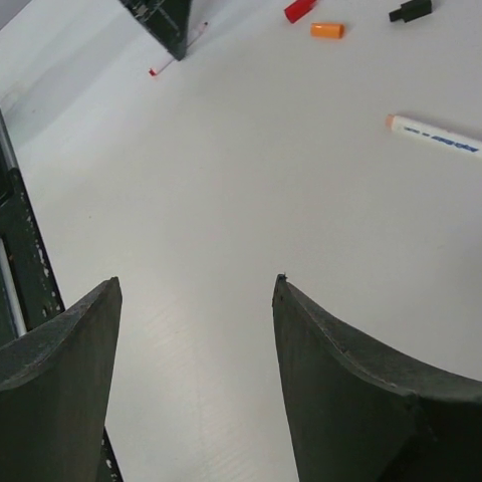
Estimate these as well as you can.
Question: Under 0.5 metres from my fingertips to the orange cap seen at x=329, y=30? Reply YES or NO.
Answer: YES.

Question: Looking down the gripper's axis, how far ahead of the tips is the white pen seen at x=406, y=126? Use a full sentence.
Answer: In the gripper's forward direction, the gap from the tips to the white pen seen at x=406, y=126 measures 0.21 metres.

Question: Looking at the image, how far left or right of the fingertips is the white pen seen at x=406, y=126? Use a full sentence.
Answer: The off-center distance of the white pen seen at x=406, y=126 from the gripper centerline is 0.17 metres right.

